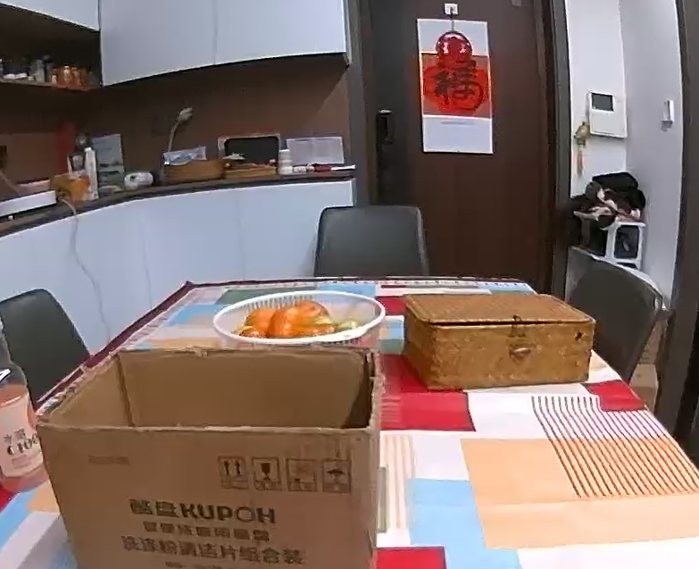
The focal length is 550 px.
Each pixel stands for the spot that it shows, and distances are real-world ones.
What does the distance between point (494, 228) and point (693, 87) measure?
4.093 ft

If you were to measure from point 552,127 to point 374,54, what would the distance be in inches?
34.98

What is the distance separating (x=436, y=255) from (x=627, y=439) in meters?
2.176

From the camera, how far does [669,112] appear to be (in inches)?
74.22

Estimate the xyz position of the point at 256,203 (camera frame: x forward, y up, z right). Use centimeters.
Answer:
(220.9, 33.8, -36.7)

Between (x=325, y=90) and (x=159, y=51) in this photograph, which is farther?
(x=325, y=90)

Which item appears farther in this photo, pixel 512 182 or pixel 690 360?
pixel 512 182

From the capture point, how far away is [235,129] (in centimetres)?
242.1

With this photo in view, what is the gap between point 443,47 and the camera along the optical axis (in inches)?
97.74

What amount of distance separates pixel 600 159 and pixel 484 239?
2.348ft

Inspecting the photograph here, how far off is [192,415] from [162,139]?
7.372 ft

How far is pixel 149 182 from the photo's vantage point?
7.640ft

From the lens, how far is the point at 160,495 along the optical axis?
12.84 inches

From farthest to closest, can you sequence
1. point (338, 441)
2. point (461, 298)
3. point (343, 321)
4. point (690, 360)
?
1. point (690, 360)
2. point (343, 321)
3. point (461, 298)
4. point (338, 441)

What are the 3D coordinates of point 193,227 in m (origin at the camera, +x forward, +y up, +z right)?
(2.236, 0.255, -0.638)

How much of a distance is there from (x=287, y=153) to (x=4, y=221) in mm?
1270

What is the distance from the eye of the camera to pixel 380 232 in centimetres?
197.3

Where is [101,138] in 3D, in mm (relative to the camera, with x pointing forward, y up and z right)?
(2440, 770, -1165)

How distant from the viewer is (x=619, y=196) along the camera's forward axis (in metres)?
2.207

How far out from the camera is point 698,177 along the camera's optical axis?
5.705 feet

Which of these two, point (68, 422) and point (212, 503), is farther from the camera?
point (68, 422)

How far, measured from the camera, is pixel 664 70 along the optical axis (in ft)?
6.121

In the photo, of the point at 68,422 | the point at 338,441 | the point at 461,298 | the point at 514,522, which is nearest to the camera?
the point at 338,441
